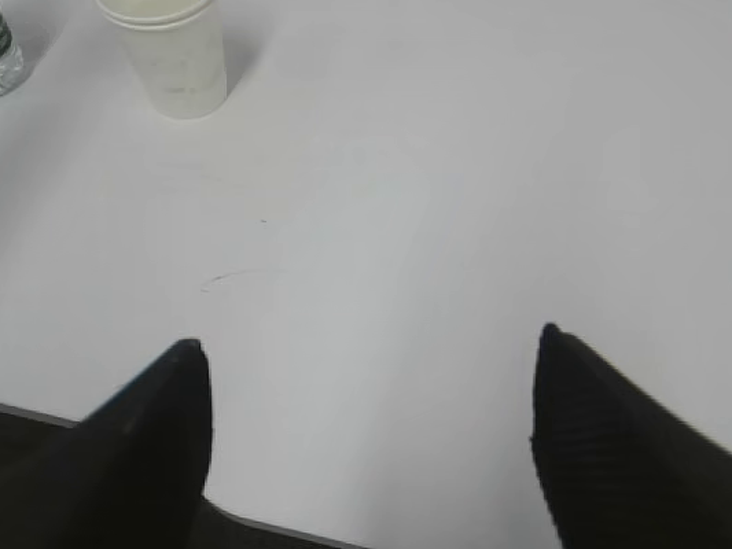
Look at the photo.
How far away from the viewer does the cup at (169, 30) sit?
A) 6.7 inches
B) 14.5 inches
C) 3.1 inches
B

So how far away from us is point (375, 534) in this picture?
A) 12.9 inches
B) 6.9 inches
A

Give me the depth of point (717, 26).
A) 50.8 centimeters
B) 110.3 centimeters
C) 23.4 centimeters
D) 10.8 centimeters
A

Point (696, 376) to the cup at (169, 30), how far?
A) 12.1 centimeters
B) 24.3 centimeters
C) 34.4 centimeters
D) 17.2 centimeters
C

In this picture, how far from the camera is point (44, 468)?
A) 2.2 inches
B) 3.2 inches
B

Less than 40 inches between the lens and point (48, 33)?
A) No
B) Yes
B

